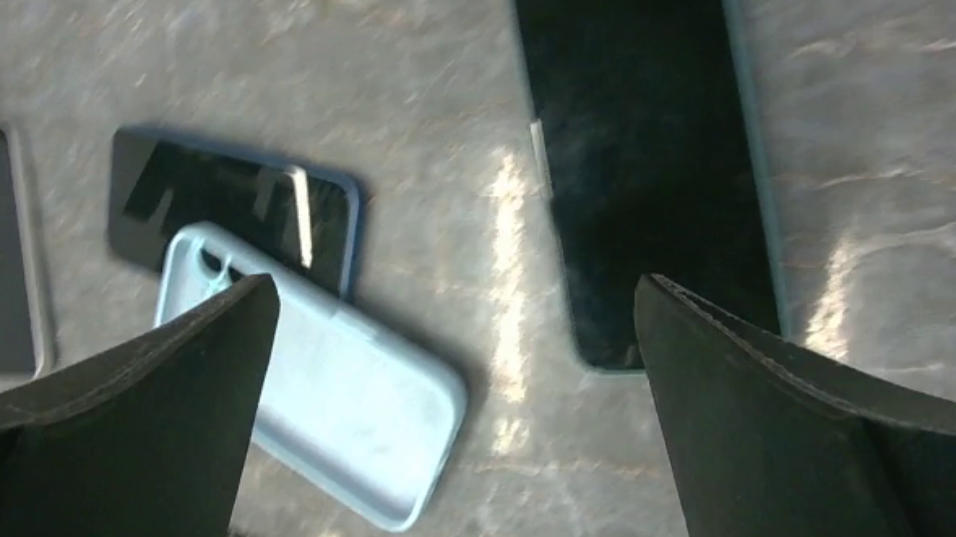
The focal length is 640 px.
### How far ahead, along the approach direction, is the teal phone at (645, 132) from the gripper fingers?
approximately 7 centimeters

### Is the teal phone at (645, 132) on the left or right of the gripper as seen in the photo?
right

